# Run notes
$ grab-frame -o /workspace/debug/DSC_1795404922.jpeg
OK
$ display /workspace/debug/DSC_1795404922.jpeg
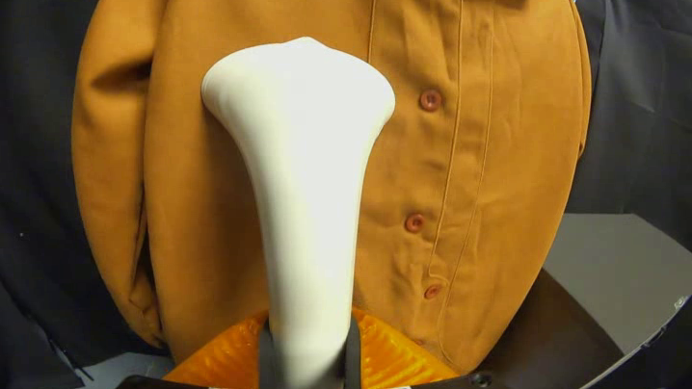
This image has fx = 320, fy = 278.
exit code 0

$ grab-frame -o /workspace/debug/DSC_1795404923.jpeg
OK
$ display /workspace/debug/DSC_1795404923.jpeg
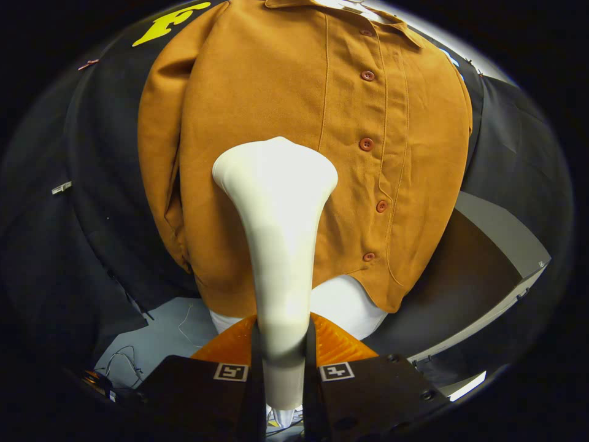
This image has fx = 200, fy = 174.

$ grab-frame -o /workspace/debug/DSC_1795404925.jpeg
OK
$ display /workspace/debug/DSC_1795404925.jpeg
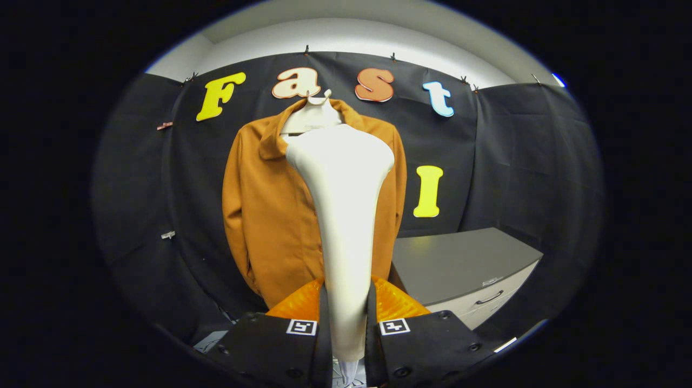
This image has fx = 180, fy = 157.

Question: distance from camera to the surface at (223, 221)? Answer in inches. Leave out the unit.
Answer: 28.2

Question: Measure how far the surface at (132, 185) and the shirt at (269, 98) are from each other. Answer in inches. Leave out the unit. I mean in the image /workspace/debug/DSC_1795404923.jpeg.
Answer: 25.5

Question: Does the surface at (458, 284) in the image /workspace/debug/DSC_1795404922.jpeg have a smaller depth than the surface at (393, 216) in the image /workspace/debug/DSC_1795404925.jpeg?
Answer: yes

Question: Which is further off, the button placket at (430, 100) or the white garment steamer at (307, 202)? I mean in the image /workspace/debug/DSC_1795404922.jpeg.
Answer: button placket

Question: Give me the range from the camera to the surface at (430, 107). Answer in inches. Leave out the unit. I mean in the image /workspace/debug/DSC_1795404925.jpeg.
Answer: 30.3

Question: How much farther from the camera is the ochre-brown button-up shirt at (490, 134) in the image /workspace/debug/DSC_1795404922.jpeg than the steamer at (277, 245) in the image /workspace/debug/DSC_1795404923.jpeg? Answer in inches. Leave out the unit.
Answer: 4.1

